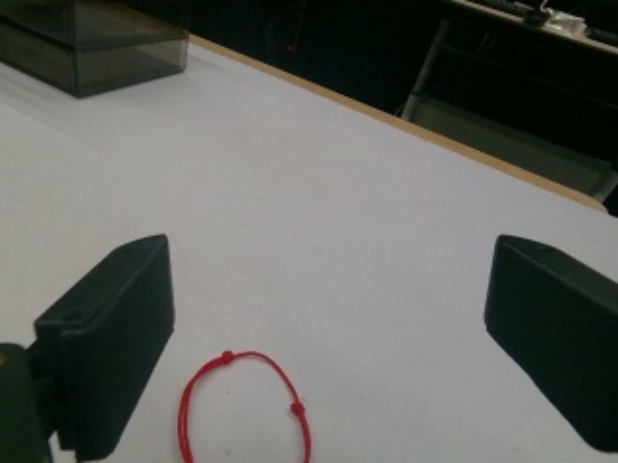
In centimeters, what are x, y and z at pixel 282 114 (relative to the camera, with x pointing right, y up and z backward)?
(-2.5, 11.1, -39.7)

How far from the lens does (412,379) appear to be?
7.30 inches

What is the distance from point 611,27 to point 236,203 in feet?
5.210

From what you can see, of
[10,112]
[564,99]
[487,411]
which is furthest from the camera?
[564,99]

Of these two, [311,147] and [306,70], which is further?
[306,70]

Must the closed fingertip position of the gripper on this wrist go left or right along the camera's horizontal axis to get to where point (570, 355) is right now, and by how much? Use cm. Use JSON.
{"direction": "right", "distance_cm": 4.2}

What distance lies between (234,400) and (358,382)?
5.3cm

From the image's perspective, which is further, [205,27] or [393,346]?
[205,27]

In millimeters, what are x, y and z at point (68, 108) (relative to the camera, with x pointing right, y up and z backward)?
(-176, 90, -299)

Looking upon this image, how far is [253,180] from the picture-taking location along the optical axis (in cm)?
28.6

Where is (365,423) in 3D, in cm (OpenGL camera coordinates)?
(2.2, -7.4, -16.2)

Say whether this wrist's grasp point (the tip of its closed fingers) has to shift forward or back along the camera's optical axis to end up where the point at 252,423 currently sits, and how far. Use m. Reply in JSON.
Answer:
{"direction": "forward", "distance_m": 0.037}

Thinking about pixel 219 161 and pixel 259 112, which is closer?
pixel 219 161

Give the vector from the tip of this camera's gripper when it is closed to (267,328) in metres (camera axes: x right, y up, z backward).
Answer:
(-0.023, -0.037, -0.074)

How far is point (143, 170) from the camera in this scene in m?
0.261

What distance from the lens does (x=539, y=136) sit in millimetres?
1588

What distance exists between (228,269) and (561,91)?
5.502 ft

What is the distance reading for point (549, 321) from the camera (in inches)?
3.15

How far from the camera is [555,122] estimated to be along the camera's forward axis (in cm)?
155.1

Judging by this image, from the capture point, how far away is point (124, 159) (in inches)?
10.47

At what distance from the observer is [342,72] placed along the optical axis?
6.288ft

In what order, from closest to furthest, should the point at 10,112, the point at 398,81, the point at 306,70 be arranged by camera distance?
the point at 10,112
the point at 398,81
the point at 306,70

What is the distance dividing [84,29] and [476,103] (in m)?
1.593

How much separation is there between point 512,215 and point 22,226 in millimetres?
339

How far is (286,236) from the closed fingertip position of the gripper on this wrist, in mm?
134

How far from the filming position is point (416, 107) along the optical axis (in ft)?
5.571

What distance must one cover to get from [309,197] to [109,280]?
0.719 ft
